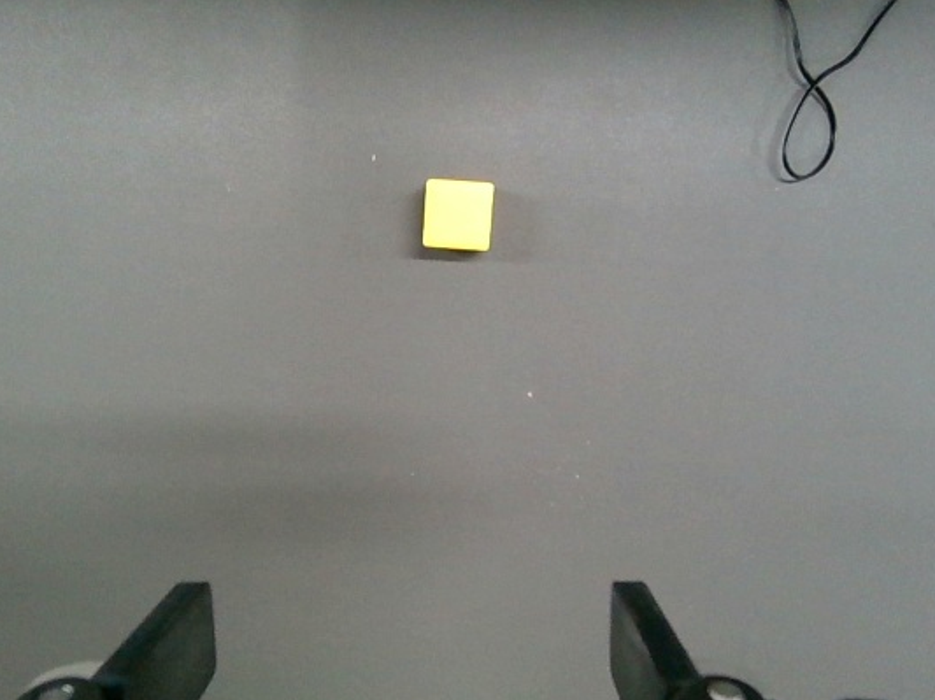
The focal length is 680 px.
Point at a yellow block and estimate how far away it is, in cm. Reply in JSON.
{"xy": [456, 206], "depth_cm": 50.8}
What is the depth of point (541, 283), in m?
0.564
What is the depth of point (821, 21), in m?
0.521
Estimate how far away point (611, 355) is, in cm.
57.4
